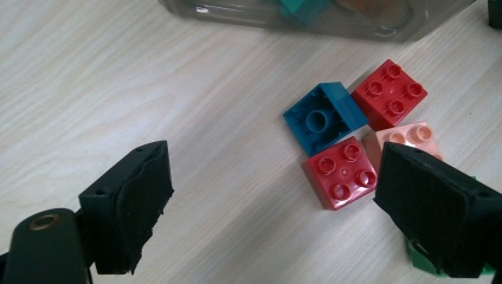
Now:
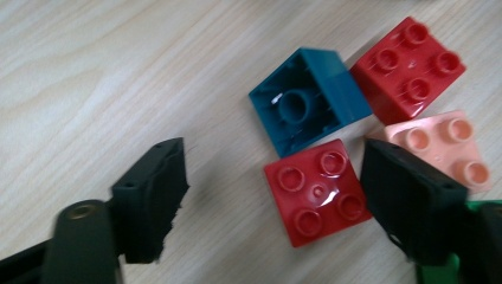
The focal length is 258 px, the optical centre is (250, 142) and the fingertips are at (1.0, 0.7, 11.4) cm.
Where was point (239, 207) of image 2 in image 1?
[277, 189]
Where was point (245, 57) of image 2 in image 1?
[277, 86]
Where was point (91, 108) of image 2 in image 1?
[168, 121]
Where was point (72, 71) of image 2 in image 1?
[153, 96]
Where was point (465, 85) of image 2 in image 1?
[431, 104]
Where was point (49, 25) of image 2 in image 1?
[135, 64]
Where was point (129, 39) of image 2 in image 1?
[193, 73]
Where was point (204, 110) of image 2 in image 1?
[249, 123]
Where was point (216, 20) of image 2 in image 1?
[254, 60]
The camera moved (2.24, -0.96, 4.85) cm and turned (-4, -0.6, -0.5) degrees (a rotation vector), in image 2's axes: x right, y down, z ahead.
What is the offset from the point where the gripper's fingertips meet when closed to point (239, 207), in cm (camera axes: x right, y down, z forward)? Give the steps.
Match in image 1: (277, 189)
Lens distortion: small
With the camera's turn undone = (277, 189) rotated by (4, 0.6, 0.5) degrees = (279, 171)
Shift in x = 279 − 239 = 40 px
Pixels from centre = 279 − 250 = 29 px
Depth = (focal length × move right − pixels from centre × move ahead) ÷ shift = (258 × 2.24 − 29 × 4.85) ÷ 40 = (577.92 − 140.65) ÷ 40 = 437.27 ÷ 40 = 10.9 cm
Right of the camera = (x − centre x) × depth ÷ focal length = (239 − 250) × 10.9 ÷ 258 = -0.5 cm
Down from the camera = (y − centre y) × depth ÷ focal length = (207 − 142) × 10.9 ÷ 258 = 2.7 cm
Offset = (right, down, depth) − fingertips = (-0.5, 2.7, 10.9) − (1.0, 0.7, 11.4) = (-1.5, 2.0, -0.5) cm
Between the fingers? maybe
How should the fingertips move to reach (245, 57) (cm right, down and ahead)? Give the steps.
Match in image 1: (277, 86)
Lens distortion: small
With the camera's turn undone = (277, 86) rotated by (4, 0.6, 0.5) degrees = (281, 67)
Shift in x = 281 − 245 = 36 px
Pixels from centre = 281 − 250 = 31 px
Depth = (focal length × move right − pixels from centre × move ahead) ÷ shift = (258 × 2.24 − 31 × 4.85) ÷ 36 = (577.92 − 150.35) ÷ 36 = 427.57 ÷ 36 = 11.9 cm
Right of the camera = (x − centre x) × depth ÷ focal length = (245 − 250) × 11.9 ÷ 258 = -0.2 cm
Down from the camera = (y − centre y) × depth ÷ focal length = (57 − 142) × 11.9 ÷ 258 = -3.9 cm
Offset = (right, down, depth) − fingertips = (-0.2, -3.9, 11.9) − (1.0, 0.7, 11.4) = (-1.2, -4.6, 0.5) cm
Between the fingers? no
